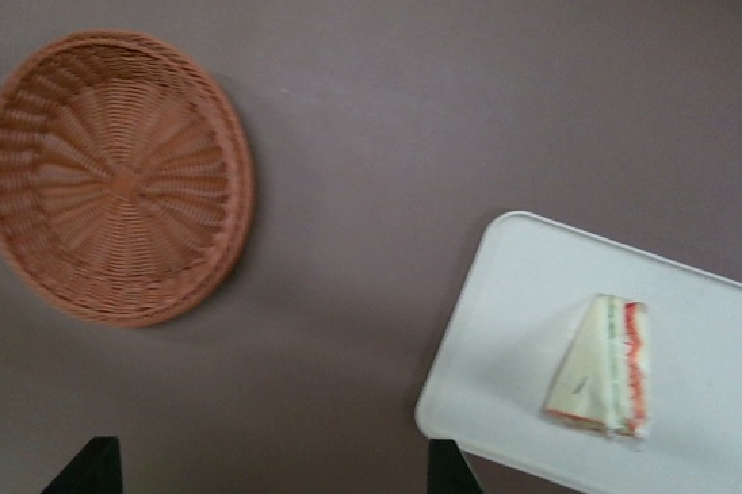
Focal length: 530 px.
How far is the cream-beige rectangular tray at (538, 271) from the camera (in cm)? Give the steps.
Actual size: about 26.5 cm
Edges: (574, 487), (655, 256)
Apparent size = sqrt((655 - 574)^2 + (487 - 256)^2) = 245 px
Distance from the camera = focal length * actual size / apparent size = 530 * 26.5 / 245 = 57.3 cm
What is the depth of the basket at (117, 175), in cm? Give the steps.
Actual size: about 28.8 cm
Edges: (116, 33), (116, 325)
Apparent size = 325 - 33 = 292 px
Distance from the camera = focal length * actual size / apparent size = 530 * 28.8 / 292 = 52.3 cm
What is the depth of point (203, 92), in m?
0.492
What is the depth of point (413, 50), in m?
0.522
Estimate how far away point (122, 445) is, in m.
0.635
